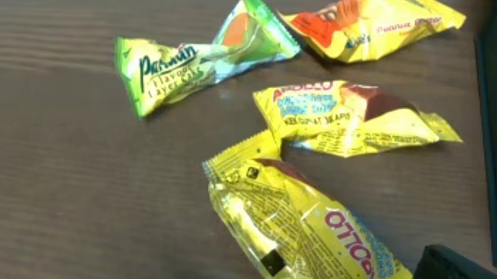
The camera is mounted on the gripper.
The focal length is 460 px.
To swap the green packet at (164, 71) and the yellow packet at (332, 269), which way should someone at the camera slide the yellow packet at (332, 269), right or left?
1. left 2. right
1. left
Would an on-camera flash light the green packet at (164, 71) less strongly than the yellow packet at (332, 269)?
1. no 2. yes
2. yes
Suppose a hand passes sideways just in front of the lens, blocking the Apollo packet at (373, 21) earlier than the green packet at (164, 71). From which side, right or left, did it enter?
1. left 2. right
2. right
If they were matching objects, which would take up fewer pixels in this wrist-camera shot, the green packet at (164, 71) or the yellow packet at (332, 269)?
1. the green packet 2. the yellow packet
1. the green packet
